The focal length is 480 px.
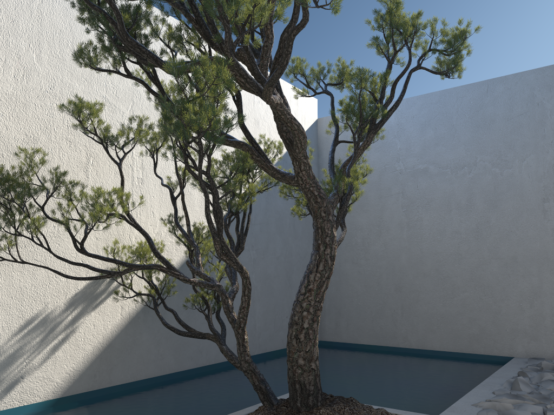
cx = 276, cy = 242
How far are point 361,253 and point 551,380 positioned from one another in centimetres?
256

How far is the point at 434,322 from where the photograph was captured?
16.4 ft

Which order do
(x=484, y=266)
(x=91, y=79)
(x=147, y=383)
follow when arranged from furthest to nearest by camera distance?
(x=484, y=266) > (x=147, y=383) > (x=91, y=79)

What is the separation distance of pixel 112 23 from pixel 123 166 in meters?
1.60

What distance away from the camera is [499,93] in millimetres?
4763

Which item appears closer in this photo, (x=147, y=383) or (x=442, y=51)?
(x=442, y=51)

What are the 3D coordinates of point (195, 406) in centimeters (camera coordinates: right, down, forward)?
(-53, 106, 309)

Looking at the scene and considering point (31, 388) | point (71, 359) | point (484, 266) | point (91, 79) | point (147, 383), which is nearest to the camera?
point (31, 388)

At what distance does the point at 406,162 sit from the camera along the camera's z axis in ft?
17.4

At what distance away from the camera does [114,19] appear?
7.52 ft

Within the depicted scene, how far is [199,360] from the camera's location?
416cm

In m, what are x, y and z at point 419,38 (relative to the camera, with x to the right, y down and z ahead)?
(0.81, -1.16, 2.72)

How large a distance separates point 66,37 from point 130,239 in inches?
57.8

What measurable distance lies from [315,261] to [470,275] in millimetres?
2947

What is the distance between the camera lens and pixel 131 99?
3.70 metres

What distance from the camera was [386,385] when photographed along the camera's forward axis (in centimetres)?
363

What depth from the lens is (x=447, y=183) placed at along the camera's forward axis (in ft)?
16.4

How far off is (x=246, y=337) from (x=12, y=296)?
1467 mm

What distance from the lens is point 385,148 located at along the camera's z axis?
5.44 meters

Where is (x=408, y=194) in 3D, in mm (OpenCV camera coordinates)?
(1446, -521, 5253)

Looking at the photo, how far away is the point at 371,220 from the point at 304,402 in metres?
3.39

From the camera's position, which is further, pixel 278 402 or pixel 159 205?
pixel 159 205

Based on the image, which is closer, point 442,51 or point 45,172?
point 442,51
